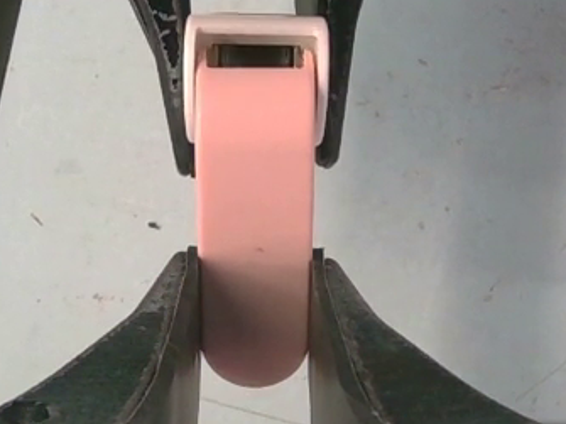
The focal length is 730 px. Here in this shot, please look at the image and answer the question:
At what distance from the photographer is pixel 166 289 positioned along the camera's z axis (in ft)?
0.398

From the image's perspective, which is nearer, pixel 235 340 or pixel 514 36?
pixel 235 340

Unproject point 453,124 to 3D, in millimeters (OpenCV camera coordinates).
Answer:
(61, -32, 262)

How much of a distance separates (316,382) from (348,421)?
0.136 ft

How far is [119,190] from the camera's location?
0.272 m

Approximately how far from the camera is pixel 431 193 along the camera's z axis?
260 millimetres

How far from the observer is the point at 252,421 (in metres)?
0.258

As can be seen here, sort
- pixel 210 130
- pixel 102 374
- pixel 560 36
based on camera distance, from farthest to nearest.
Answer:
pixel 560 36 > pixel 210 130 > pixel 102 374

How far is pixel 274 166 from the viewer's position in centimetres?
13.4

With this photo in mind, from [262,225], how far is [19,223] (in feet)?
0.554

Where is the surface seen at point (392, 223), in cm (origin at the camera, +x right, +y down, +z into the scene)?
(3.9, 0.4, 26.1)

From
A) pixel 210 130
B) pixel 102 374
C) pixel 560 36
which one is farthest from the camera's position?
pixel 560 36

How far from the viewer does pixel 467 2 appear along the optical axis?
0.874 ft

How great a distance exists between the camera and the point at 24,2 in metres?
0.285

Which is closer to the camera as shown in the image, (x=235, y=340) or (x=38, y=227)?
(x=235, y=340)

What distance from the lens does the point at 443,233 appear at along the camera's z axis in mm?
259

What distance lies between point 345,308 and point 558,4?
197 millimetres

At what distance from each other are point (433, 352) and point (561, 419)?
4.7 cm

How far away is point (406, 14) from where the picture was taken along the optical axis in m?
0.268

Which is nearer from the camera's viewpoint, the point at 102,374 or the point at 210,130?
the point at 102,374

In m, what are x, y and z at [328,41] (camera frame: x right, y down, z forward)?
(0.009, -0.033, 0.142)

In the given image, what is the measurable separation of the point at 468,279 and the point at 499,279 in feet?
0.034
